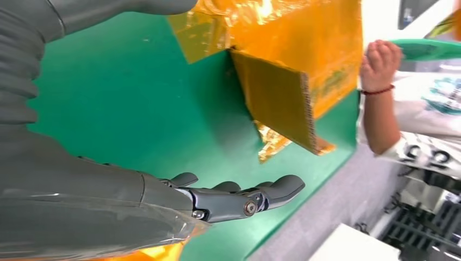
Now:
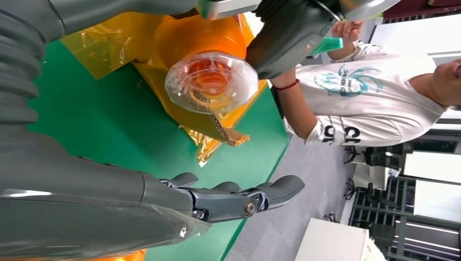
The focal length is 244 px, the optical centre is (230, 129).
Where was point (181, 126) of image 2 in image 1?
[255, 121]
